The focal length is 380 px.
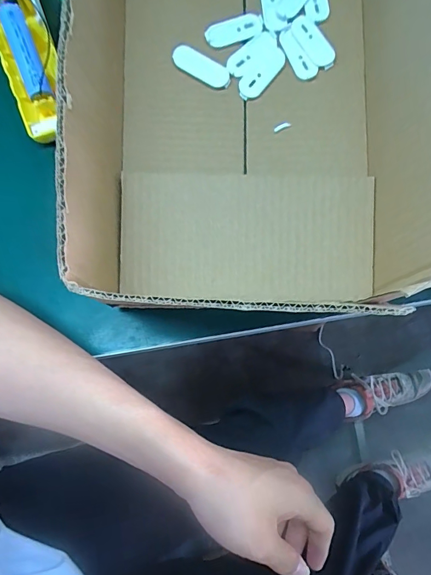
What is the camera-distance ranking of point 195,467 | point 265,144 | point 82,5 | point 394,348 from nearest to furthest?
point 195,467
point 82,5
point 265,144
point 394,348

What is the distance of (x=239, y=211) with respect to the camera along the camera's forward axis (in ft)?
1.01

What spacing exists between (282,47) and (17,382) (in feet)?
1.10

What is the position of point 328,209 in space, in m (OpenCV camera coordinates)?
(0.090, -0.056, 0.303)

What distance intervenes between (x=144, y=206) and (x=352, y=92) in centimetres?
19.2

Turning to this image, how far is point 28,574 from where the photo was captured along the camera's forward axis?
35.7cm

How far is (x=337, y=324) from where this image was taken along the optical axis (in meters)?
1.02

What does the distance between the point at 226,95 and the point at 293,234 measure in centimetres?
13.6

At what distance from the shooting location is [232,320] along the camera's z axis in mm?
298

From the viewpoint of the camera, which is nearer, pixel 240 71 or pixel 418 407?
pixel 240 71

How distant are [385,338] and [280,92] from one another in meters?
0.81

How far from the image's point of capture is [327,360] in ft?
3.50

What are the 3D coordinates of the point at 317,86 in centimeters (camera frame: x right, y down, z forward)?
(8.9, -16.1, 34.5)

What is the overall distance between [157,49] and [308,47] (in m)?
0.12

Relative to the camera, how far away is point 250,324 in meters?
0.30

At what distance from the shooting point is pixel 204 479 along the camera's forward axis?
0.23 meters

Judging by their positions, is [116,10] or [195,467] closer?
[195,467]

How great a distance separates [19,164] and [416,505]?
1215mm

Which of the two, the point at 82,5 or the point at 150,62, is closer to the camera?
the point at 82,5

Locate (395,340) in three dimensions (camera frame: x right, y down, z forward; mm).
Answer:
(491, 152, 971)

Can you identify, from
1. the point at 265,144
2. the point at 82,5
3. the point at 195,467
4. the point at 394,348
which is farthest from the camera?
the point at 394,348

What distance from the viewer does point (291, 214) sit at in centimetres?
30.4

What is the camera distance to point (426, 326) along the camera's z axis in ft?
3.04
